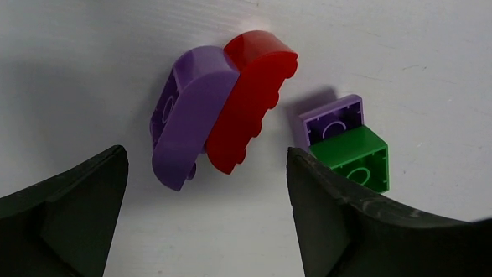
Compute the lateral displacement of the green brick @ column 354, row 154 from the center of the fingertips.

right by 6.9 centimetres

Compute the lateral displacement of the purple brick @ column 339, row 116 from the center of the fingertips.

right by 6.7 centimetres

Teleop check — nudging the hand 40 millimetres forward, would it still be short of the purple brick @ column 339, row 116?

nope

